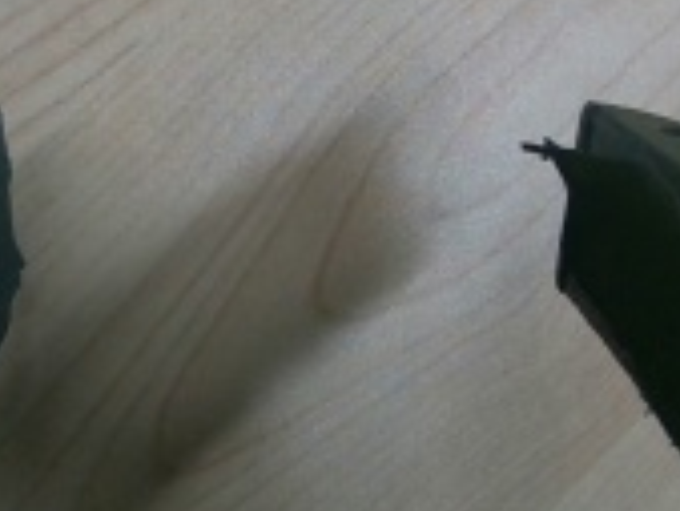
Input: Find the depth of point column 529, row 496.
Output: 13.6 cm or so.
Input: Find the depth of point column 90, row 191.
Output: 10.9 cm or so.
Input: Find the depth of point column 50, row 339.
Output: 10.9 cm or so.
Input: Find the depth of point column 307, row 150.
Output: 11.8 cm or so.
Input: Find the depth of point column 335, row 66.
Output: 11.9 cm or so.
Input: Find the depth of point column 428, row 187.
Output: 12.5 cm or so.
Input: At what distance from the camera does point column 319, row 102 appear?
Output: About 11.8 cm.
